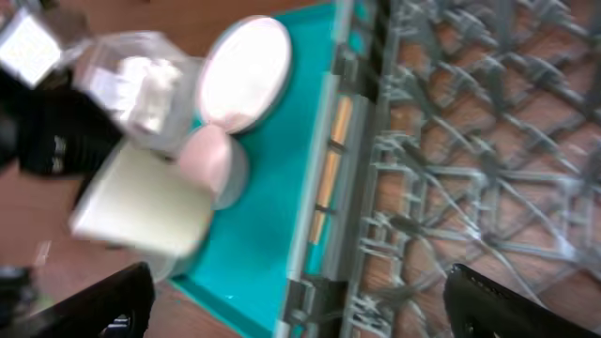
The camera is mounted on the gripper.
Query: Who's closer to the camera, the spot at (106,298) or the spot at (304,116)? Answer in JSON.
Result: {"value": "spot at (106,298)"}
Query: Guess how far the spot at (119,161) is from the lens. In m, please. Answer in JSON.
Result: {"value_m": 0.206}
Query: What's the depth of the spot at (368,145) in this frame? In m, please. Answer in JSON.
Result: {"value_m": 0.275}
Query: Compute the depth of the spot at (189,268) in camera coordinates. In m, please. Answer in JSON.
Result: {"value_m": 0.432}
